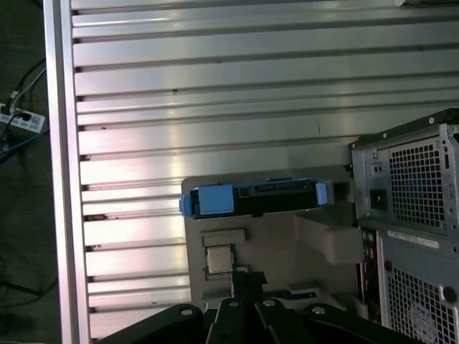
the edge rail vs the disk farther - the edge rail
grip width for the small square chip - 3.2 cm
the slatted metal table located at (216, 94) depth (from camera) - 38.4 cm
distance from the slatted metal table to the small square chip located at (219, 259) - 21.6 cm
